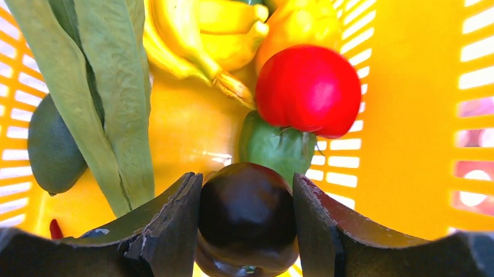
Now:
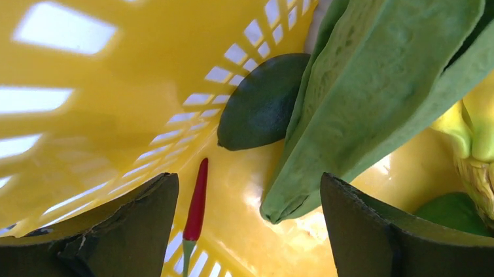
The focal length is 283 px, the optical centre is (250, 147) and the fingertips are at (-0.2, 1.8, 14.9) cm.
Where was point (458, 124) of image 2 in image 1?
[186, 65]
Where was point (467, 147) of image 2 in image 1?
[204, 76]
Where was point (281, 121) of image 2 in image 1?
[70, 135]
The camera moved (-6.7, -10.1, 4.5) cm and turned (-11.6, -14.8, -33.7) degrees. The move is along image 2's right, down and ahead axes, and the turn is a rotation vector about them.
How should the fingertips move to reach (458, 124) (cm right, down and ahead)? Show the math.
In image 1: (186, 65)
Lens distortion: small
Without the rotation = (186, 65) rotated by (11.6, 14.8, 33.7) degrees = (332, -1)
Disparity in x = 332 − 458 = -126 px
Pixels from centre = 332 − 250 = 82 px
Depth = (focal length × move right − pixels from centre × move ahead) ÷ disparity = (283 × (-6.7) − 82 × 4.5) ÷ (-126) = (-1896.1 − 369) ÷ (-126) = -2265.1 ÷ (-126) = 18.0 cm
Right of the camera ≈ 13.6 cm
Down from the camera ≈ -1.5 cm
From the fingertips = (right, down, depth) − fingertips = (13.6, -1.5, 18.0) − (-0.2, 1.8, 14.9) = (13.8, -3.3, 3.1) cm
Is that point where the fingertips would close? no
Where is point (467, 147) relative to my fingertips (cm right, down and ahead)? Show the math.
In image 1: (204, 76)
Lens distortion: small
Without the rotation = (204, 76) rotated by (11.6, 14.8, 33.7) degrees = (342, 19)
Disparity in y = 19 − 147 = -128 px
Pixels from centre = 19 − 147 = -128 px
Depth = (focal length × move down − pixels from centre × move ahead) ÷ disparity = (283 × (-10.1) − (-128) × 4.5) ÷ (-128) = (-2858.3 − (-576)) ÷ (-128) = -2282.3 ÷ (-128) = 17.8 cm
Right of the camera ≈ 14.0 cm
Down from the camera ≈ 0.0 cm
From the fingertips = (right, down, depth) − fingertips = (14.0, 0.0, 17.8) − (-0.2, 1.8, 14.9) = (14.2, -1.8, 2.9) cm
Is that point where the fingertips would close? no
